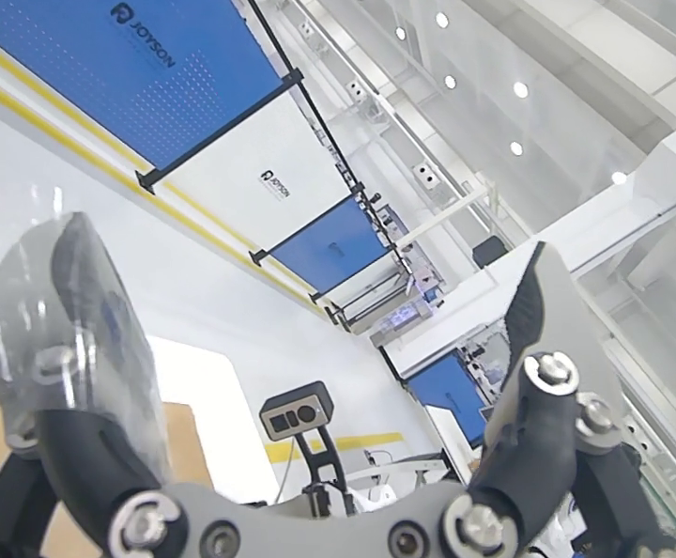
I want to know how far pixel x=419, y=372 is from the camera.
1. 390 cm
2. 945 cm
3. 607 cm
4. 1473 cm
3
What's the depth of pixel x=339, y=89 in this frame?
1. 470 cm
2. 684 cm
2
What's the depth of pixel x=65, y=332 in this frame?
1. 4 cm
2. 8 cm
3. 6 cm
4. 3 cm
2
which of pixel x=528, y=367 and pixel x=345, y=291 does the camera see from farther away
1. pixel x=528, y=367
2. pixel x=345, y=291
2
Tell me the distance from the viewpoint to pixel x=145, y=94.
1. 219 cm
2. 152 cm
1
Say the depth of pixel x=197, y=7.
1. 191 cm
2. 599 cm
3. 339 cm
1
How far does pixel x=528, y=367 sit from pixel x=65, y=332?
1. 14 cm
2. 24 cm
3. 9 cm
3
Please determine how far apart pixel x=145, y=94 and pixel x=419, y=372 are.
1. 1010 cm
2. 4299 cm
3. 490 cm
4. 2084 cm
3
